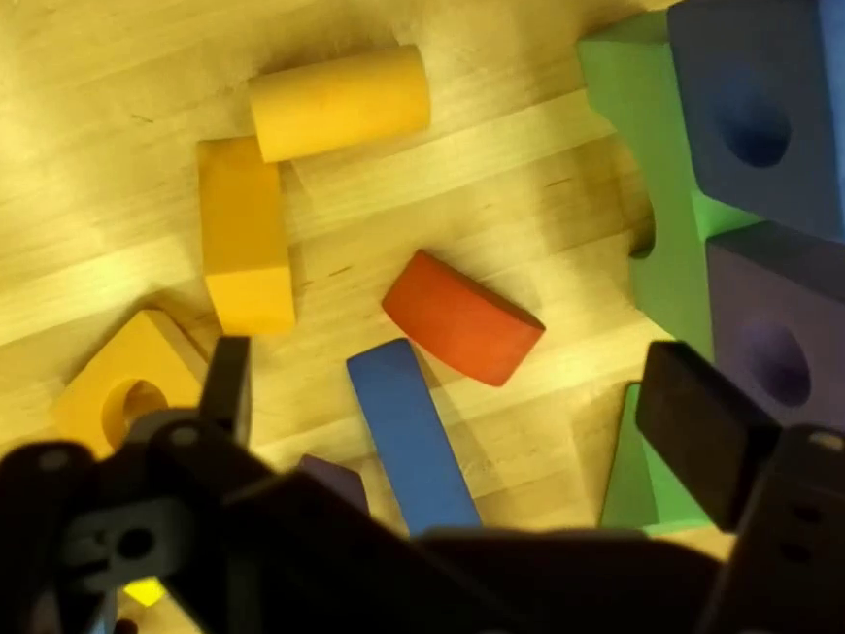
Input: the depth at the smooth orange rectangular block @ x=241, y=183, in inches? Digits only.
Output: 12.7
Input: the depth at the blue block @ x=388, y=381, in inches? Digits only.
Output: 14.7
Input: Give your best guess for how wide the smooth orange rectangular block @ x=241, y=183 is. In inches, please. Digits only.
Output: 1.4
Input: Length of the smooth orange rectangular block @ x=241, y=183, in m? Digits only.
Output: 0.096
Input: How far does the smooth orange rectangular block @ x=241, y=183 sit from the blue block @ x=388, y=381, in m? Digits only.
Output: 0.130
